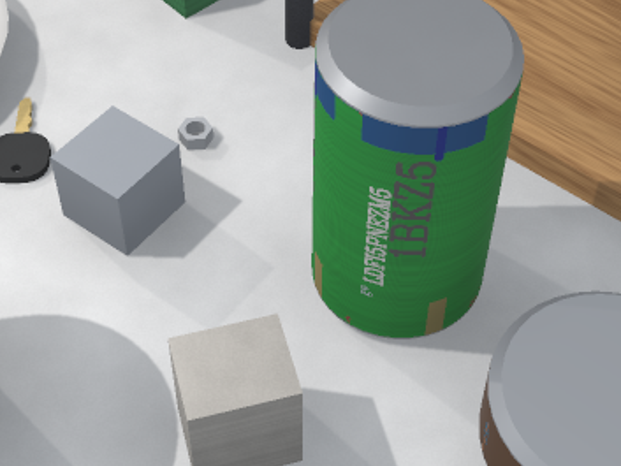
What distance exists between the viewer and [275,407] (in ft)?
1.263

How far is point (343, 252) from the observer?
41.7 centimetres

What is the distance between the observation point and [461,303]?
0.441 meters

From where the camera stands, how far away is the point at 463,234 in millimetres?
404

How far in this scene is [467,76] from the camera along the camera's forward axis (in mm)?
363

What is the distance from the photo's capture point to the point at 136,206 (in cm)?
45.9

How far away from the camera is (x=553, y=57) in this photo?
0.524 metres

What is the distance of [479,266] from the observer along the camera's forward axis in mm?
433

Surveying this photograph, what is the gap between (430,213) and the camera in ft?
1.272
